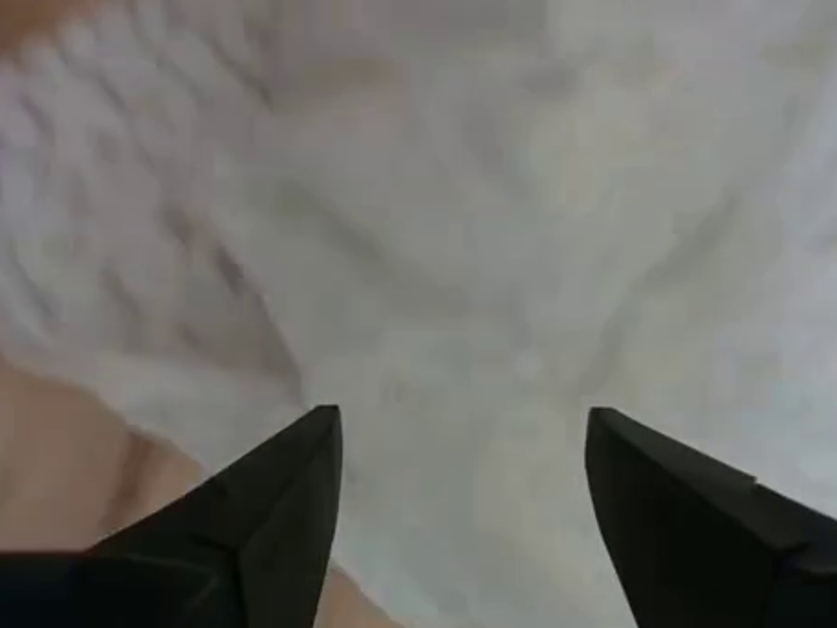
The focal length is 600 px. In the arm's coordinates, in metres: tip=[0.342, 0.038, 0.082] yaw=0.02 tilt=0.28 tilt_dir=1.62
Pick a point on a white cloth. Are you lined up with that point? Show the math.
White cloth: at (458, 216)
Spot straight below the gripper: (459, 379)
Gap right in the picture: about 0.000 m
Gap up in the picture: about 0.051 m
Picture right, in the arm's axes = (cos(yaw), sin(yaw)) = (cos(0.02), sin(0.02)) = (1.000, 0.020)
Picture up, in the arm's axes = (-sin(yaw), cos(yaw)) = (-0.020, 1.000)
Move = gap right * picture right + gap up * picture up = 0.000 * (1.000, 0.020) + 0.051 * (-0.020, 1.000) = (-0.001, 0.051) m
New position = tip + move = (0.342, 0.038) + (-0.001, 0.051) = (0.341, 0.089) m
Length of the move = sqrt((-0.001)^2 + 0.051^2) = 0.051 m
Lined up (within 0.02 m)? 0.051 >= 0.02, so no
